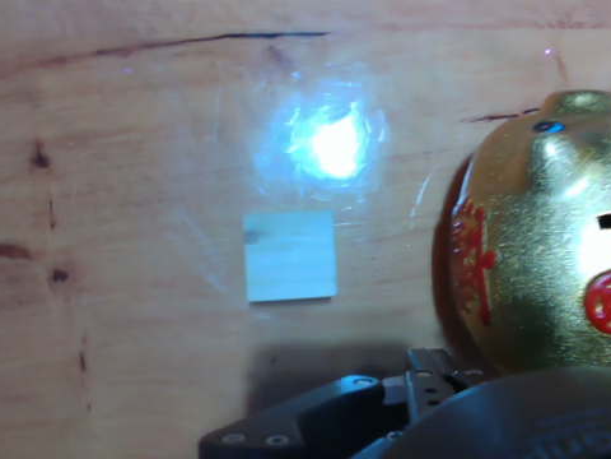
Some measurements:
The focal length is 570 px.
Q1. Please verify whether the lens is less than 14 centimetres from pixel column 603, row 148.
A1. No.

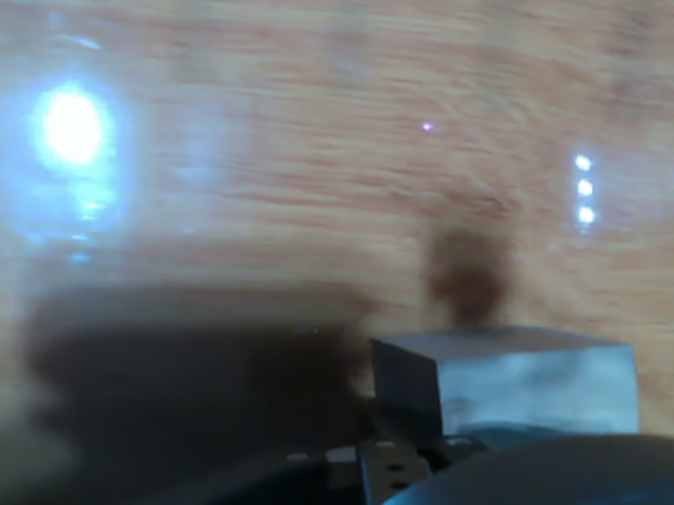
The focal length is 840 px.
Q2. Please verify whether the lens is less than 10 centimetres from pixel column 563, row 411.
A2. No.

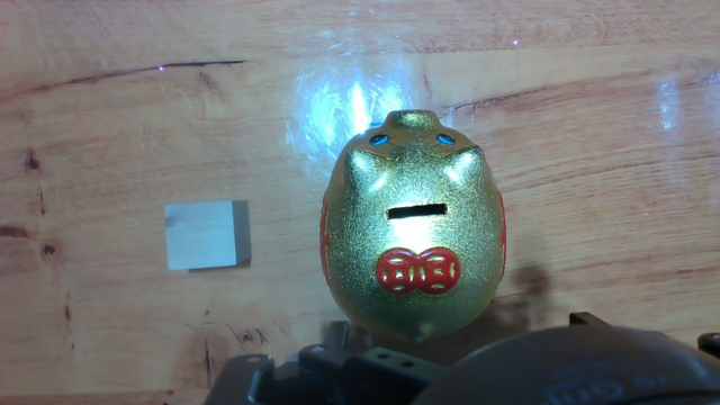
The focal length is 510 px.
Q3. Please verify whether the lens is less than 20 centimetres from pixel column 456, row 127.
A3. No.

